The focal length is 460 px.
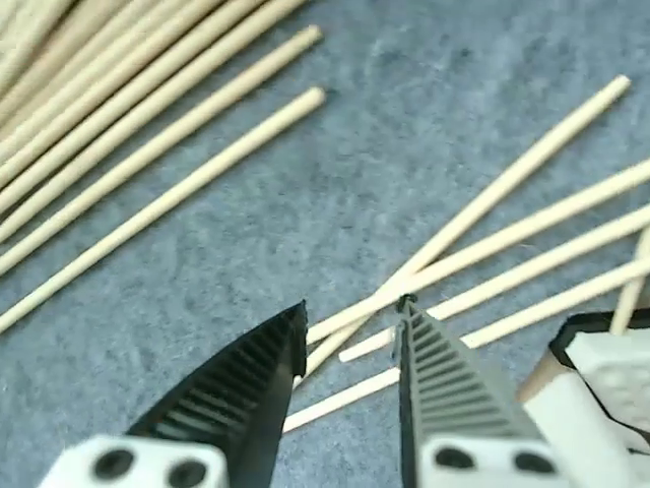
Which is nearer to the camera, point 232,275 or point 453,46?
point 453,46

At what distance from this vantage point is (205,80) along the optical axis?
0.515 feet

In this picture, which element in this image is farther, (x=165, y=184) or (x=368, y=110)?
(x=165, y=184)

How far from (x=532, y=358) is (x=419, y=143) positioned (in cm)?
9.3

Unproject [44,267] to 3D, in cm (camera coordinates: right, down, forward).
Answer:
(-11.8, 1.1, 19.4)

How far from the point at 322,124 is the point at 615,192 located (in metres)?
0.098

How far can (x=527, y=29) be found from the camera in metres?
0.138

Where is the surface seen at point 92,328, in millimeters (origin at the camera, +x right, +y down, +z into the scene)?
(-102, 38, 202)

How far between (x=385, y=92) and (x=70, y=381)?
191 mm

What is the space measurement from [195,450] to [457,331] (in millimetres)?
124

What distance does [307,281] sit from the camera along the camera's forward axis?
0.178 metres

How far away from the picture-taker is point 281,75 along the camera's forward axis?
153mm

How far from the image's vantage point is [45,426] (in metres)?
0.229

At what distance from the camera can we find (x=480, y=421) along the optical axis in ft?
0.272

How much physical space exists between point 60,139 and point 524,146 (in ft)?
0.537

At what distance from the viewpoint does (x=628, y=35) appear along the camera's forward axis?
134 millimetres

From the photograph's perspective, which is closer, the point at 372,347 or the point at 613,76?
the point at 613,76

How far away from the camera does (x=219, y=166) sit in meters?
0.164

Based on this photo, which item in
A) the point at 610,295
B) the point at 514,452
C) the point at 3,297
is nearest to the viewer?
the point at 514,452

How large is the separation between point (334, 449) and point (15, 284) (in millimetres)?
158

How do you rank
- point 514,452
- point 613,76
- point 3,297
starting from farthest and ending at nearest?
point 3,297, point 613,76, point 514,452

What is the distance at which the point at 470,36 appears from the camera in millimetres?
141

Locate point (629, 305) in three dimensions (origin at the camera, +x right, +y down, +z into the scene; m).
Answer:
(0.107, 0.022, 0.162)
